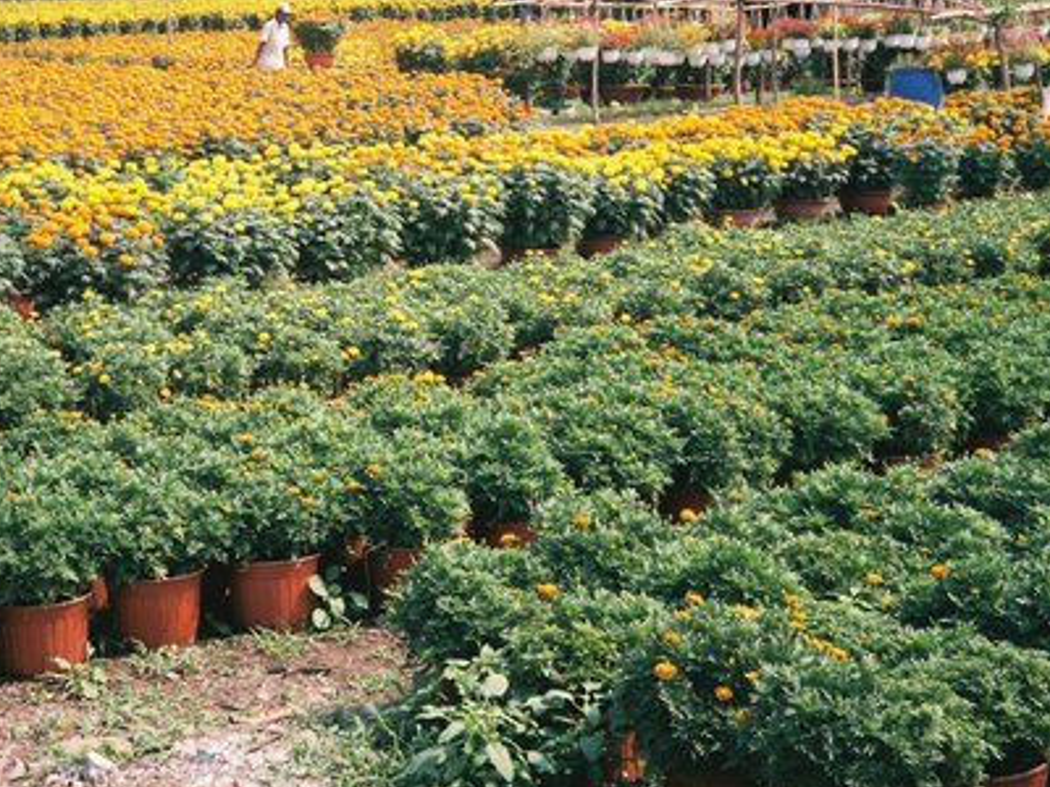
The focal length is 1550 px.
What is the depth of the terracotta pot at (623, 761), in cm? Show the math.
Edge pixels: (625, 731), (625, 783)
Physical span ≈ 13.6 cm
Apparent span = 783 − 731 = 52 px
Depth = focal length × physical span / apparent span = 1550 × 13.6 / 52 = 405.4 cm
